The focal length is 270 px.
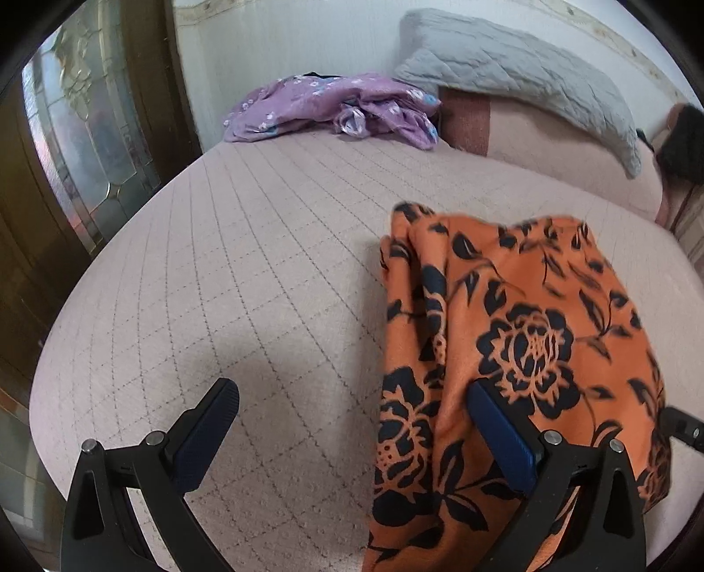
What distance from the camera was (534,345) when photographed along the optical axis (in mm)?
109

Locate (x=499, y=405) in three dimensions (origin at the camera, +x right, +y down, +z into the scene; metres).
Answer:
(0.051, 0.036, 0.078)

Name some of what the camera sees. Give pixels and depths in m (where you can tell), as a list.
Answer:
- crumpled purple flowered garment (334,110): 0.399 m
- grey pillow (519,74)
- pink quilted bed (219,286): 0.213 m
- orange garment (528,334): 0.110 m

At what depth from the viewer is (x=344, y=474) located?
123mm

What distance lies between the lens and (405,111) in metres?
0.383

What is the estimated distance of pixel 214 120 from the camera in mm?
768

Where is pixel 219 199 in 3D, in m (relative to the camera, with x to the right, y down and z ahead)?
(-0.181, -0.142, 0.320)

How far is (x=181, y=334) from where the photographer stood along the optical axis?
181mm

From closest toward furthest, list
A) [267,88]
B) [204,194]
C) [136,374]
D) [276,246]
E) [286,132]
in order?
[136,374] < [276,246] < [204,194] < [286,132] < [267,88]

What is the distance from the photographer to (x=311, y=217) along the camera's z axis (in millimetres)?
275

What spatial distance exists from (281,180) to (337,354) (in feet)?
0.922

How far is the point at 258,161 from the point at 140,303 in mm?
312

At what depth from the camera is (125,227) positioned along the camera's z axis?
1.002 feet

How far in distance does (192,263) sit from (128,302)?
3.28 inches

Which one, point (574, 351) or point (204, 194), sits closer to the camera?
point (574, 351)

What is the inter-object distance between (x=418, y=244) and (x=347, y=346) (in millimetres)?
79

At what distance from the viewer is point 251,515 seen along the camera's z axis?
105mm

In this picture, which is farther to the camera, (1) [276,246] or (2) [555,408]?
(1) [276,246]
